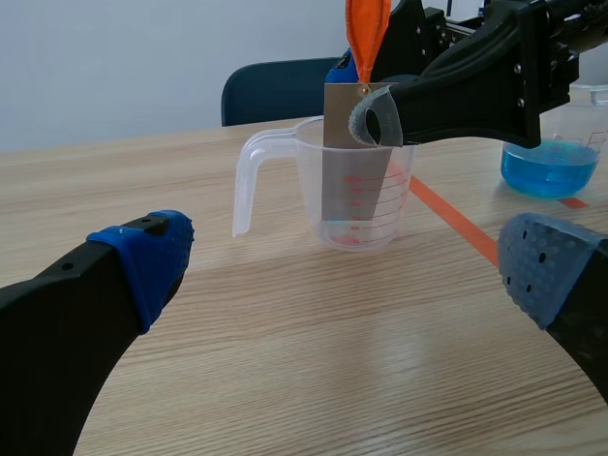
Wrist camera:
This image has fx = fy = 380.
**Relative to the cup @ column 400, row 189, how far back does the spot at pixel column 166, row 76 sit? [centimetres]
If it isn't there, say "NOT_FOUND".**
86.4

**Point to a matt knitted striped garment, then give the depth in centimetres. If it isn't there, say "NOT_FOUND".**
NOT_FOUND

